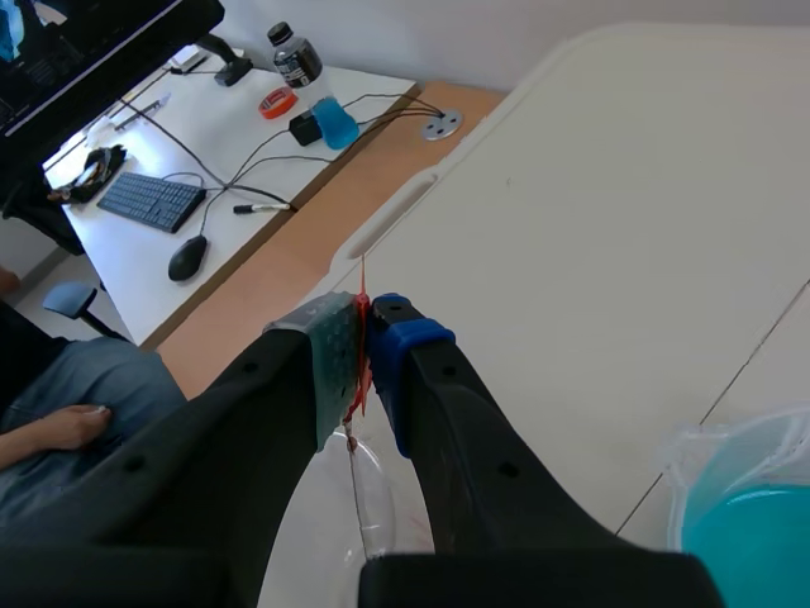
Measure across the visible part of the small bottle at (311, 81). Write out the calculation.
Actual span ≈ 22.2 cm
Edge pixels: (275, 27), (351, 142)
Apparent span = √((351 - 275)² + (142 - 27)²) = 138 px
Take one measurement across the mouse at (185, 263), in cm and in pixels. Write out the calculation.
Actual span ≈ 10.1 cm
Edge pixels: (176, 282), (200, 234)
Apparent span = √((200 - 176)² + (282 - 234)²) = 54 px
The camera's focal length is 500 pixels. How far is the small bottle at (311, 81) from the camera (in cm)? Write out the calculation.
Depth = focal length · actual span / apparent span = 500 · 22.2 / 138 = 80.4 cm
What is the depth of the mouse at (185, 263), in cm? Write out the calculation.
Depth = focal length · actual span / apparent span = 500 · 10.1 / 54 = 93.5 cm
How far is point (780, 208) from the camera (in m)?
0.29
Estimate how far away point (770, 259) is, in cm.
27.2
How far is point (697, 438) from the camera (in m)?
0.23
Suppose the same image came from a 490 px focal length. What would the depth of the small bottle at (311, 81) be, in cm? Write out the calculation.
Depth = focal length · actual span / apparent span = 490 · 22.2 / 138 = 78.8 cm
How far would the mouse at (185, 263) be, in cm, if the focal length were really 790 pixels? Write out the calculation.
Depth = focal length · actual span / apparent span = 790 · 10.1 / 54 = 147.8 cm
